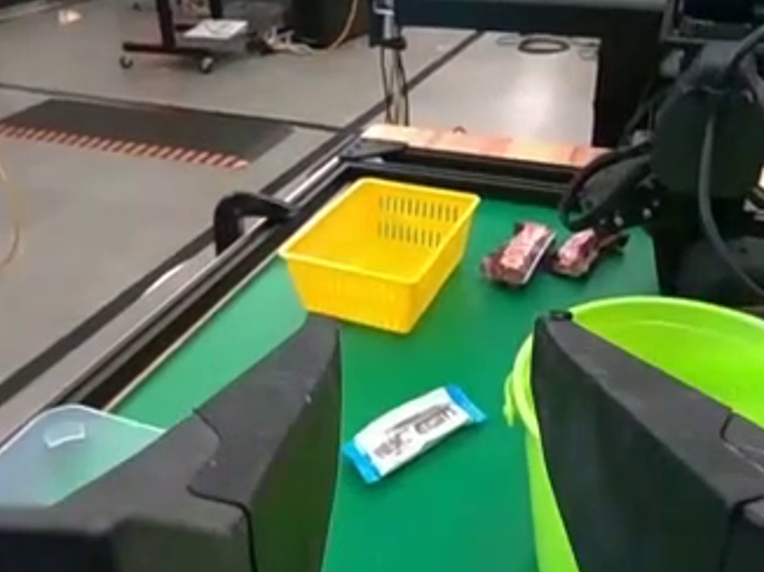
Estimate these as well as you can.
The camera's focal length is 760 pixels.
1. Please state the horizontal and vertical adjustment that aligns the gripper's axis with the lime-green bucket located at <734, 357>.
You'd move 17.2cm right and 14.1cm down.
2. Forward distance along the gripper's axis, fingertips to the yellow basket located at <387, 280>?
39.2cm or so.
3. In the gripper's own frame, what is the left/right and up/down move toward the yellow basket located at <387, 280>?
Go 0.1cm right and 17.0cm down.
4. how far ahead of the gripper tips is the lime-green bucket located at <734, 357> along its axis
23.7cm forward.
